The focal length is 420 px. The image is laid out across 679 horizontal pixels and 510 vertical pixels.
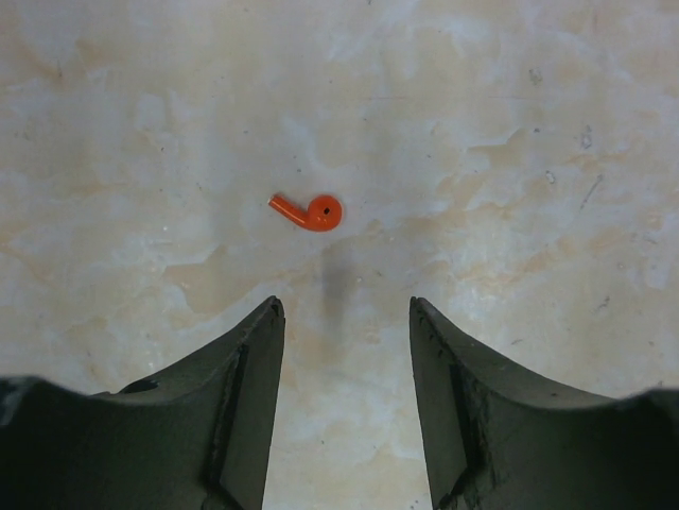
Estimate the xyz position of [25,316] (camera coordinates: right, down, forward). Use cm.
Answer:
(-14.6, 2.8, 18.7)

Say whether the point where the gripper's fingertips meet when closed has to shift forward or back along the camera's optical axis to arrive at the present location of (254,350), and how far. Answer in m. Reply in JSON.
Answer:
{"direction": "back", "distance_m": 0.048}

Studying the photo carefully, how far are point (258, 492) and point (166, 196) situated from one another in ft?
0.432

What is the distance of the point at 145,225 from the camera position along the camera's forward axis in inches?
7.33

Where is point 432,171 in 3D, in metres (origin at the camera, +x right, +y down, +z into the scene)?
(0.040, -0.039, 0.191)

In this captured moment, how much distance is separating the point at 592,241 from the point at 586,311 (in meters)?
0.035

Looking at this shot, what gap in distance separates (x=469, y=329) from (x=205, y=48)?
0.177 meters

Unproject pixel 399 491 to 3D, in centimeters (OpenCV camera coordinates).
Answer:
(2.7, 11.8, 20.6)

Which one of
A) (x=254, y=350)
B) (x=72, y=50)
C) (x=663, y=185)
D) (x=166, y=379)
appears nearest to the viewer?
(x=166, y=379)

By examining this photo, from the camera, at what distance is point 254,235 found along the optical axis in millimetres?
189

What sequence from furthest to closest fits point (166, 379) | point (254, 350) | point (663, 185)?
point (663, 185), point (254, 350), point (166, 379)

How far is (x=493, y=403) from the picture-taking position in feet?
0.201

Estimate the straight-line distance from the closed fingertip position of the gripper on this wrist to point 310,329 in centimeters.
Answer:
5.2

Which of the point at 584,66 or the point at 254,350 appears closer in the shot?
the point at 254,350

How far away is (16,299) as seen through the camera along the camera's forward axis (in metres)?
0.186

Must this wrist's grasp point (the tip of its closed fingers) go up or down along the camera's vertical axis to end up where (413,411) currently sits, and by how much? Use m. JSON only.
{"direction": "down", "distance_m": 0.057}

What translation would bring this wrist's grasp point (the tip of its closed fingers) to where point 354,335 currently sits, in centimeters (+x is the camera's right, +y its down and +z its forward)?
(0.4, 1.9, 4.7)

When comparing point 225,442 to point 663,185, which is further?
point 663,185

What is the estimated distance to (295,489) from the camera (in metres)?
0.203

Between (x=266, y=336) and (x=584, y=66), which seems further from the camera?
(x=584, y=66)

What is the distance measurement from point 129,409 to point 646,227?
0.763 feet

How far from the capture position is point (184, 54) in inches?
7.10

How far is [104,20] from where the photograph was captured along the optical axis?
6.97 inches

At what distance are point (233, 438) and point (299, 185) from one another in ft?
0.409

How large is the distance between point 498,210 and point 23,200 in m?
0.215

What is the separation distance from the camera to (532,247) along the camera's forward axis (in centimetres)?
19.8

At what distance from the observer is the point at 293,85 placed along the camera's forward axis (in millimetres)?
184
